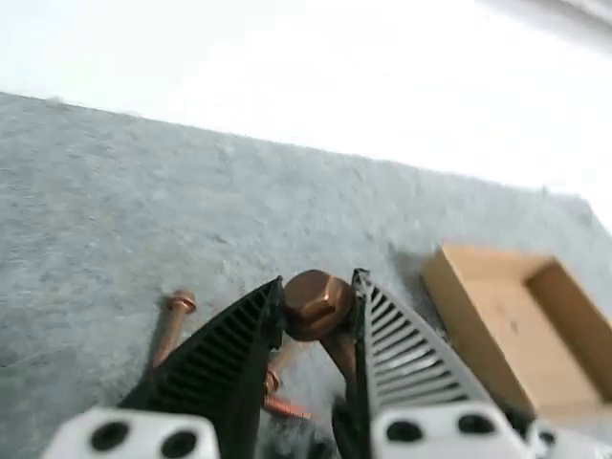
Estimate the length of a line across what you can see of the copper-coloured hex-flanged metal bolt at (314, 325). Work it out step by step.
Actual size ≈ 1.7 cm
Endpoints: (287, 326), (345, 325)
Size in pixels = √((345 - 287)² + (326 - 325)²) = 58 px
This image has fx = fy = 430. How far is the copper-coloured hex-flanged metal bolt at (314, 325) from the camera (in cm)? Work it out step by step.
Distance = focal length · actual size / size in pixels = 430 · 1.7 / 58 = 12.6 cm
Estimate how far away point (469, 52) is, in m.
0.506
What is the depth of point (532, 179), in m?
0.696
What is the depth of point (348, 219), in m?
0.460
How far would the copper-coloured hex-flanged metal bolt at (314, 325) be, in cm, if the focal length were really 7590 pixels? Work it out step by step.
Distance = focal length · actual size / size in pixels = 7590 · 1.7 / 58 = 222.5 cm
